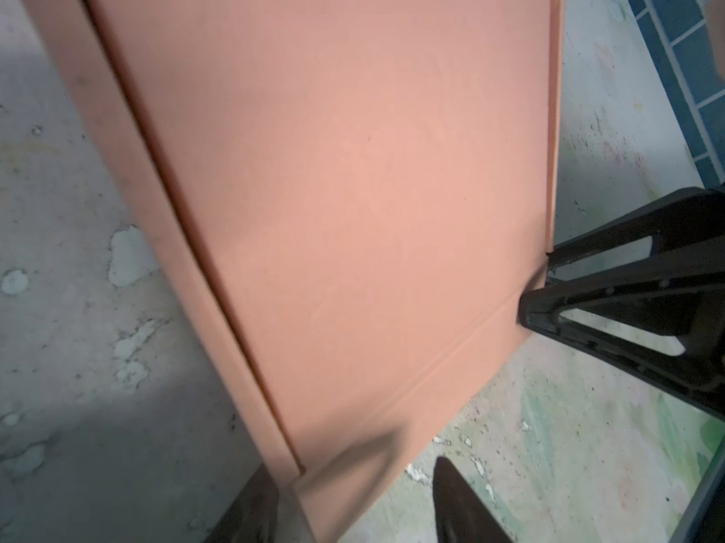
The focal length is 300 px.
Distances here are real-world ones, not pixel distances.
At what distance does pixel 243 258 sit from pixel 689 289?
0.143 metres

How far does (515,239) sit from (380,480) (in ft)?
0.354

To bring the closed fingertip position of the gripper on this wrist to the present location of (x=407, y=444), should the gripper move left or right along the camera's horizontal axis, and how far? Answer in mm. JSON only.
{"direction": "right", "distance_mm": 20}

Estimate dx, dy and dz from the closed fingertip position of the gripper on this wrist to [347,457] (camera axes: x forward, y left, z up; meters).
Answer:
(0.001, 0.001, 0.004)

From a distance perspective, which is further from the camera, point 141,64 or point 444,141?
point 444,141

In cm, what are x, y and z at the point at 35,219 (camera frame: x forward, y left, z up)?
(9.4, 10.3, 1.5)

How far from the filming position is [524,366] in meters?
0.180

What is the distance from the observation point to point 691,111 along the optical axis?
1.568ft

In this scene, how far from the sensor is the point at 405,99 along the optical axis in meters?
0.090

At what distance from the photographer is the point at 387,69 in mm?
84

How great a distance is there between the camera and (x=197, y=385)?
0.101 m

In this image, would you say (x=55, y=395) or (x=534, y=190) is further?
(x=534, y=190)

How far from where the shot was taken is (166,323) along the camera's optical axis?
102mm

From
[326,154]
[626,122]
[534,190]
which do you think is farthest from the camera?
[626,122]

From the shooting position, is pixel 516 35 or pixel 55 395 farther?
pixel 516 35

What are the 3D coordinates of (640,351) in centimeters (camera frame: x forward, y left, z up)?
(12.5, -11.3, -3.1)

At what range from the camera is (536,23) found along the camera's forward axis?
0.124 metres

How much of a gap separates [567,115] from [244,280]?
1.084 feet

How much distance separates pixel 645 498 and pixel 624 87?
39.1 centimetres

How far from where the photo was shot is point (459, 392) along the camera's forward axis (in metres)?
0.127

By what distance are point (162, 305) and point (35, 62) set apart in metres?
0.089

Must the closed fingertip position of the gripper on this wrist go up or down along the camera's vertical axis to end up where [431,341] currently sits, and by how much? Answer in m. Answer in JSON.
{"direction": "up", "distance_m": 0.034}

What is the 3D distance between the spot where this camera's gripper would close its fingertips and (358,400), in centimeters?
2.1

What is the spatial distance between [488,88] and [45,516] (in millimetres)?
184

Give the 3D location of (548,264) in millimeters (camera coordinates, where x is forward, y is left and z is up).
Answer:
(164, -98, 3)

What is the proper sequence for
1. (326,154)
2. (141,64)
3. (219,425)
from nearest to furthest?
(141,64), (326,154), (219,425)

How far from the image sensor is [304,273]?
0.074 meters
